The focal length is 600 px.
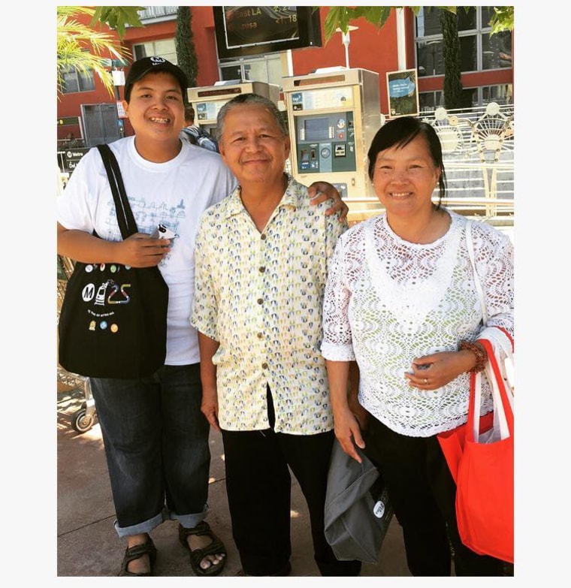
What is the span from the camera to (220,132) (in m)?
2.48

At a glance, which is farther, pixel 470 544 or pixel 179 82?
pixel 179 82

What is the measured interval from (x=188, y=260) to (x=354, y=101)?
578 cm

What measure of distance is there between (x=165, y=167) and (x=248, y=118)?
51 centimetres

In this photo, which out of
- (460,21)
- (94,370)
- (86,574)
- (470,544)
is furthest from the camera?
(460,21)

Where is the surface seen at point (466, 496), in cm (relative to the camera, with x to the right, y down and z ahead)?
(61, 69, 204)

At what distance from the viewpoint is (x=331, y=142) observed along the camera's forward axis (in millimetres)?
8195

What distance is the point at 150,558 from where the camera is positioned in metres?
3.09

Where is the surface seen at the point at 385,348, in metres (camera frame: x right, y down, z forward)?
(0.36, 0.20, 2.19)

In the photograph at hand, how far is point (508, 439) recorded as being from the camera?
195 centimetres

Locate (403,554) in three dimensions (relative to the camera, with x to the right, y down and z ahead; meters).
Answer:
(0.60, 1.34, 3.08)

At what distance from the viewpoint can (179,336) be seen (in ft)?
9.12

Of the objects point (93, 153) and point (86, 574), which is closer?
point (93, 153)

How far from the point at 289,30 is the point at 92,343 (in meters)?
3.77

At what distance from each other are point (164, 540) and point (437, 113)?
23.3 feet

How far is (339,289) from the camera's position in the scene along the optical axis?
228 cm

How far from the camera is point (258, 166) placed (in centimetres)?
236

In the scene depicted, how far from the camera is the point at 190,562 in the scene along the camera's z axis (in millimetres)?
3137

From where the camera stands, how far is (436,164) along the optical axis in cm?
218

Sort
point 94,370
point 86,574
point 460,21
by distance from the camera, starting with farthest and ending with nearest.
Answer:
point 460,21 > point 86,574 > point 94,370

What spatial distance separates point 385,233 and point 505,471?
36.2 inches

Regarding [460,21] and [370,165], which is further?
[460,21]

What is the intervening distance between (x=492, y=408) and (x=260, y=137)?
137 centimetres
